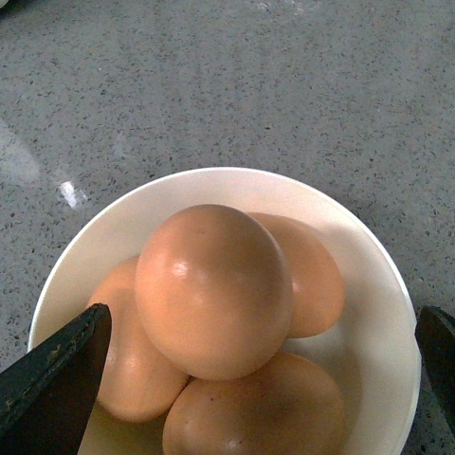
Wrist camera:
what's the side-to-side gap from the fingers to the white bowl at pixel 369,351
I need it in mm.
Something like 39 mm to the right.

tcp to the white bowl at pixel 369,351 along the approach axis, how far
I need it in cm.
1.3 cm more.

